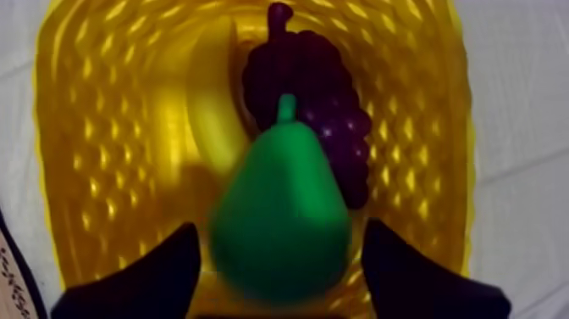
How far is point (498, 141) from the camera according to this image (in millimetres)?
235

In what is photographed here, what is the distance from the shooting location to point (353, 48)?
0.191 m

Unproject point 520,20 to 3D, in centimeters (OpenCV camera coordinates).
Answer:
(20.9, -12.9, 23.1)

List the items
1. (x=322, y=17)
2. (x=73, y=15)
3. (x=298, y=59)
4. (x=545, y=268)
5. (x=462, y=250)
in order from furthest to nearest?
(x=545, y=268), (x=322, y=17), (x=298, y=59), (x=462, y=250), (x=73, y=15)

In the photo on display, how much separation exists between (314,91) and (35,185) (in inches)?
8.68

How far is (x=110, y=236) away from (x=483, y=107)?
26.9 centimetres

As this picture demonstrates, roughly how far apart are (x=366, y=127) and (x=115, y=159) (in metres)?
0.133

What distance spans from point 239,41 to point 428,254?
0.538 feet

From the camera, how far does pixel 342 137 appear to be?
0.170 metres

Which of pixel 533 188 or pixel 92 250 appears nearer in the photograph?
pixel 92 250

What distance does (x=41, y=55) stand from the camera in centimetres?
9.3

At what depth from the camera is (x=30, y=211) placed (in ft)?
0.652

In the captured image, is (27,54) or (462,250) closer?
(462,250)

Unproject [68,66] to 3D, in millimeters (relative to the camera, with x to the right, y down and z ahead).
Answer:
(-94, -39, 110)

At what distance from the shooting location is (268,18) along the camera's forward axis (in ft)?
0.594

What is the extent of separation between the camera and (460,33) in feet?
0.414

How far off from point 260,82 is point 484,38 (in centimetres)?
19.5

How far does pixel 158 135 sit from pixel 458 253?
0.175m

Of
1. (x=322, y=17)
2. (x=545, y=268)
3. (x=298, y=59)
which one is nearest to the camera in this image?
(x=298, y=59)

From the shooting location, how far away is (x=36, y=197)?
199mm

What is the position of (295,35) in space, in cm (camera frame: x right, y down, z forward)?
(0.1, -6.8, 17.1)

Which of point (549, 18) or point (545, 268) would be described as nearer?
point (549, 18)

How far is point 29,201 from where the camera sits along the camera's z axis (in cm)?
19.8
